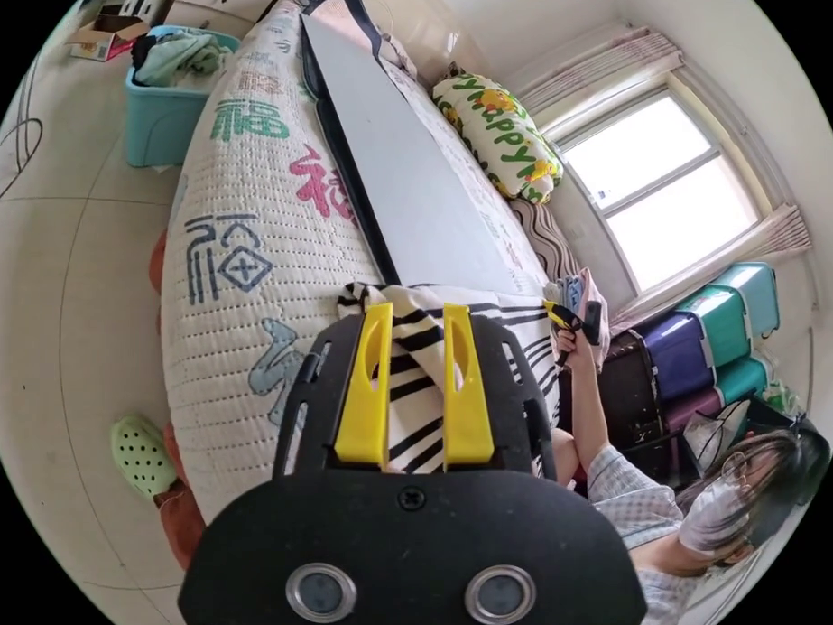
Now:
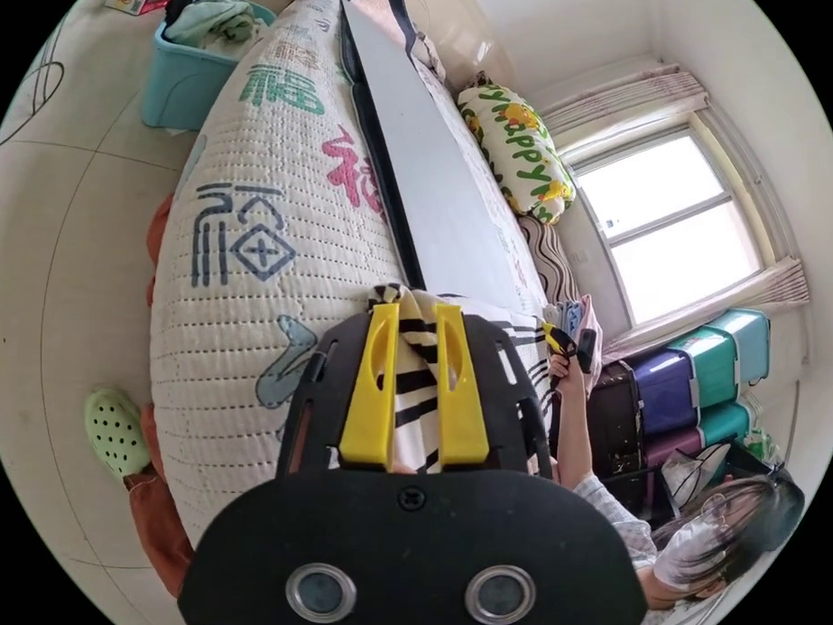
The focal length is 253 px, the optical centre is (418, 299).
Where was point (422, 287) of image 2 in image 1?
[397, 281]
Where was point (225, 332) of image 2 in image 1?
[220, 338]
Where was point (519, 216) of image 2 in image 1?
[509, 200]
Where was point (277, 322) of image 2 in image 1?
[261, 325]
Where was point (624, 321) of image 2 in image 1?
[628, 290]
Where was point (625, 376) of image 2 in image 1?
[636, 344]
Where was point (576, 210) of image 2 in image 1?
[566, 186]
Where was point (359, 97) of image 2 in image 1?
[323, 113]
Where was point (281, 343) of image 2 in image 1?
[266, 341]
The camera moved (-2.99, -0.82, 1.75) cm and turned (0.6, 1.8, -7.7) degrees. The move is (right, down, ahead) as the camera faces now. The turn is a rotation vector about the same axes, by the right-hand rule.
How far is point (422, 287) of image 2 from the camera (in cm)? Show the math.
In image 1: (397, 281)
Lens distortion: small
With the camera's turn undone = (397, 281) rotated by (-0.6, -1.8, 7.7) degrees = (391, 280)
Shift in x = 391 - 422 = -31 px
Pixels from centre = 391 - 418 = -27 px
Depth = (focal length * move right - pixels from centre * move ahead) / shift = (253 * (-2.99) - (-27) * 1.75) / (-31) = (-756.47 - (-47.25)) / (-31) = -709.22 / (-31) = 22.9 cm
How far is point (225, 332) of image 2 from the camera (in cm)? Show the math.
In image 1: (220, 338)
Lens distortion: too large to triangulate
Depth by eye ≈ 10.2 cm
